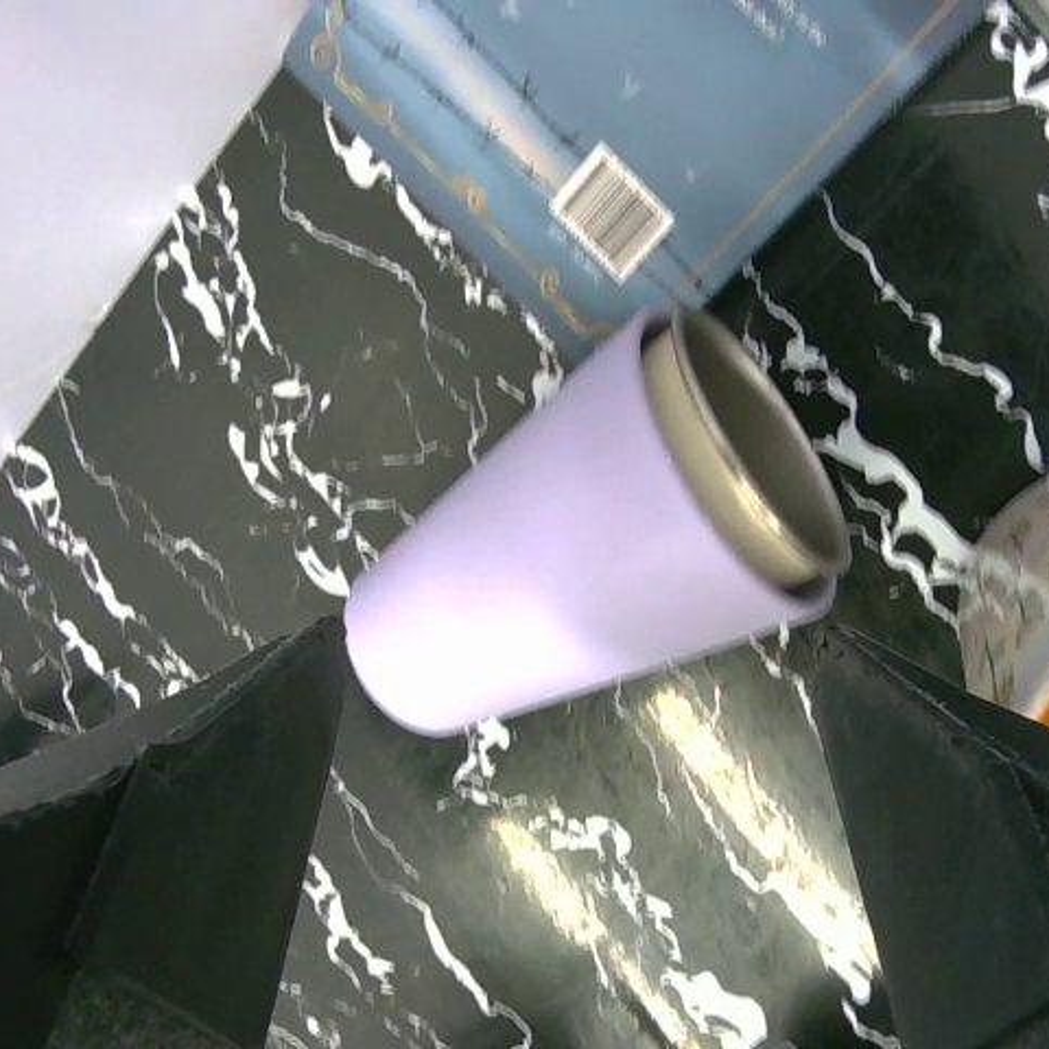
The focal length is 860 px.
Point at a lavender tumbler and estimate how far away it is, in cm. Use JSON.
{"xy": [575, 536], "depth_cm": 20.0}
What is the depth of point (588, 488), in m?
0.20
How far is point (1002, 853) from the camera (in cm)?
8.1
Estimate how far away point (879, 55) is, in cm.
21.0
